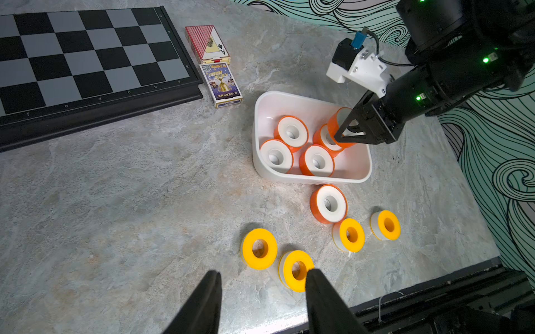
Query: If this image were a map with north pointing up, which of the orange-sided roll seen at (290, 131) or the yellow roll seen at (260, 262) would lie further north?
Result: the orange-sided roll
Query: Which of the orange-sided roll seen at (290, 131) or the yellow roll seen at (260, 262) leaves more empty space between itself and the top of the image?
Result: the yellow roll
